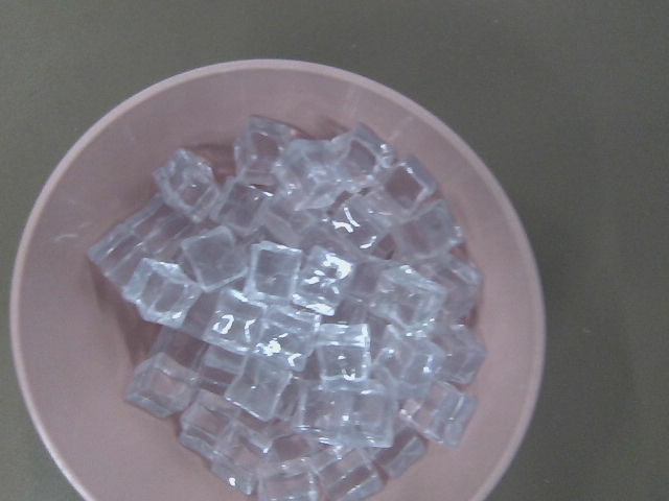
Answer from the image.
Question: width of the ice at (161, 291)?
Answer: A grasp on the ice at (161, 291) requires a jaw opening of about 1.1 in.

